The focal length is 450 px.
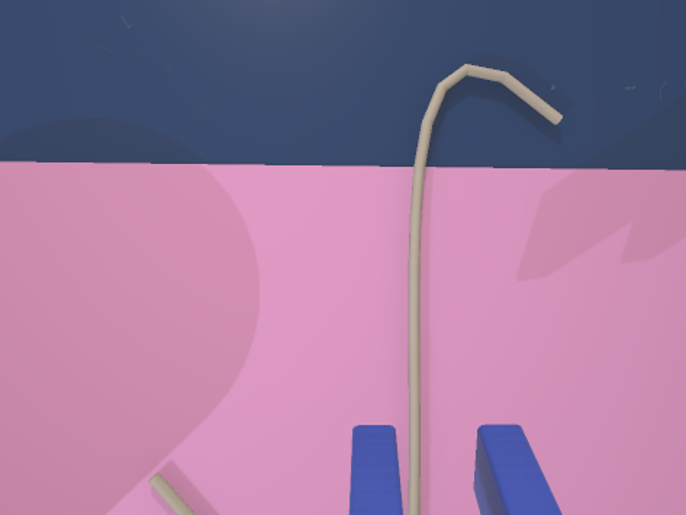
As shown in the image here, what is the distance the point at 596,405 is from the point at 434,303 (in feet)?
0.209

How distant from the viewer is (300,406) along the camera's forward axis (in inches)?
5.58

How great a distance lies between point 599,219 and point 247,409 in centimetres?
13.1

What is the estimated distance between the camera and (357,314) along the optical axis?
144mm

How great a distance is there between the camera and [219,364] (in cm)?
14.1

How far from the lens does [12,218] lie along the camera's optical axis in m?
0.138

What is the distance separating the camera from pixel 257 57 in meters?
0.146

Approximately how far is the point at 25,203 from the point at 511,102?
15.8cm

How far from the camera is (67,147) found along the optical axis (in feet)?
0.463

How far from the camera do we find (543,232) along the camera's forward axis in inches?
5.90

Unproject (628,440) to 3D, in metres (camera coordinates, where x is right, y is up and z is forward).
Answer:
(0.094, -0.060, 0.149)

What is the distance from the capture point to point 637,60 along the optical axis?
0.156 m

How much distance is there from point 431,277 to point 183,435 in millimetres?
91

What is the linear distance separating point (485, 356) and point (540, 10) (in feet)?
0.388

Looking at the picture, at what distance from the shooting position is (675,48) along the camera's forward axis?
0.157 m

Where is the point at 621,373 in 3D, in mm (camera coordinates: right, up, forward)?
(92, -38, 150)

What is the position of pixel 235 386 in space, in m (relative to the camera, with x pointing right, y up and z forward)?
(-0.033, -0.040, 0.141)

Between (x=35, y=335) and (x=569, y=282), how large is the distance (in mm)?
169
